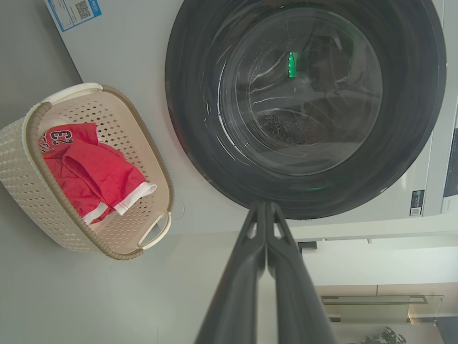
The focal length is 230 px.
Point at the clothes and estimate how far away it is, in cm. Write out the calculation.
Pixel: (94, 172)
Opposite edges: (61, 125), (125, 211)
Size in pixels = sqrt((125 - 61)^2 + (211 - 125)^2) = 107 px
True size ≈ 18.1 cm
Depth = focal length * true size / size in pixels = 230 * 18.1 / 107 = 38.9 cm
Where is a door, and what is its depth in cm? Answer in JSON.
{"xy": [304, 105], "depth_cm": 48.9}
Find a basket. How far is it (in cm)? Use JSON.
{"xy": [18, 167], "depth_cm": 29.7}
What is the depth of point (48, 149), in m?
0.358
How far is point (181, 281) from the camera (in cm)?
79.4
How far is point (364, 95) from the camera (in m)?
0.437
